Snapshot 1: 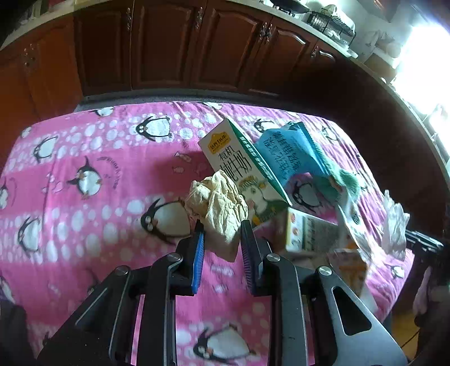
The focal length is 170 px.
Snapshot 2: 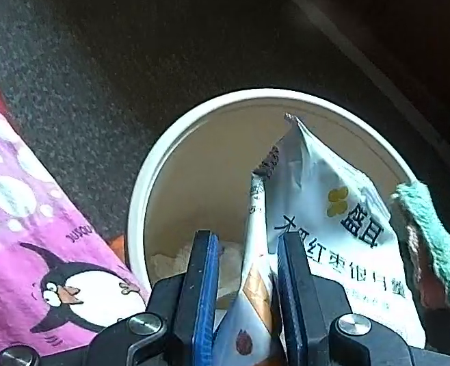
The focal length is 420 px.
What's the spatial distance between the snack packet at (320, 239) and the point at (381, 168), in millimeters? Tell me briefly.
Just about 278 mm.
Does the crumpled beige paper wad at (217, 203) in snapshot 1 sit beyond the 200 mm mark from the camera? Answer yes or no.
no
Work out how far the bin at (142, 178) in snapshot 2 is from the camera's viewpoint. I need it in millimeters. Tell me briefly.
292 mm from the camera.
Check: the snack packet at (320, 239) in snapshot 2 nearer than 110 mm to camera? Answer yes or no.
no
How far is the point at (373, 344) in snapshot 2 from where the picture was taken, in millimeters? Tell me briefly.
I'd estimate 75 mm.
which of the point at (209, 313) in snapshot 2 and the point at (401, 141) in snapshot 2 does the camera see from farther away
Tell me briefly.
That would be the point at (401, 141) in snapshot 2.
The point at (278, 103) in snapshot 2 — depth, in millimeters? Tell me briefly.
Estimated at 365 mm.
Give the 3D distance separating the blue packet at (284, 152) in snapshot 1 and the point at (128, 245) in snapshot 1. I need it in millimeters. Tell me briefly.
~202 mm
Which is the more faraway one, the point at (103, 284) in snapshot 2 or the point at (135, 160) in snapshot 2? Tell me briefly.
Farther: the point at (135, 160) in snapshot 2
